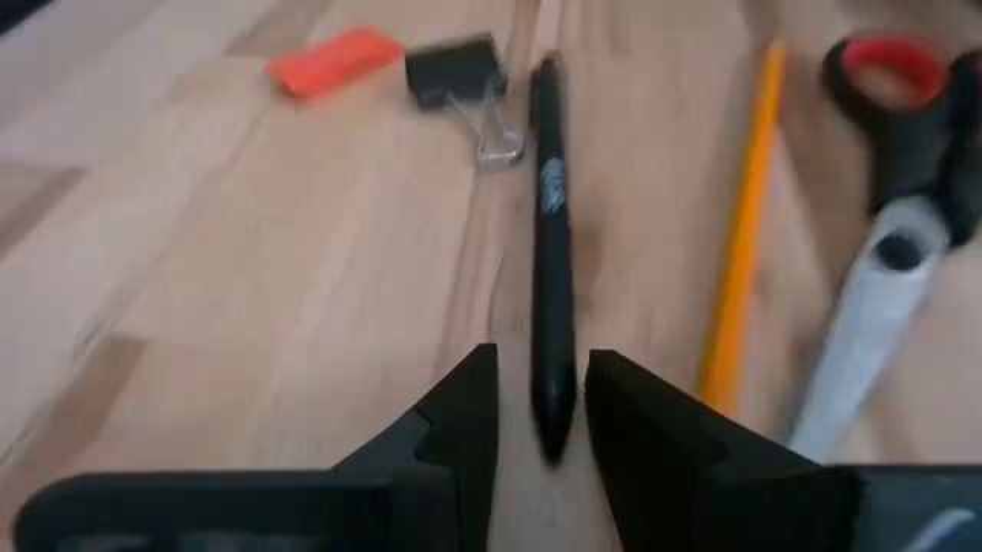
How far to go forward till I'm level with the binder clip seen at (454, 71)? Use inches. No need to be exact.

The forward distance from the fingertips along the tool axis to the binder clip seen at (454, 71) is 3 inches.

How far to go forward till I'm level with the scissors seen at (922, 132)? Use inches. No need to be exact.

The forward distance from the fingertips along the tool axis to the scissors seen at (922, 132) is 2 inches.

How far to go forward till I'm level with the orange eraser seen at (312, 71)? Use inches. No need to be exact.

The forward distance from the fingertips along the tool axis to the orange eraser seen at (312, 71) is 4 inches.

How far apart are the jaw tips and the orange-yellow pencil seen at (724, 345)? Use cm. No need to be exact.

Distance from the claw tips to the orange-yellow pencil seen at (724, 345) is estimated at 4 centimetres.

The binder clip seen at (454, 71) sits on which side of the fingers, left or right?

Relative to the gripper, the binder clip seen at (454, 71) is on the left.

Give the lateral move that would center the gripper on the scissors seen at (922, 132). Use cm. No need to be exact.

Measured sideways from the fingers, the position of the scissors seen at (922, 132) is 12 centimetres right.

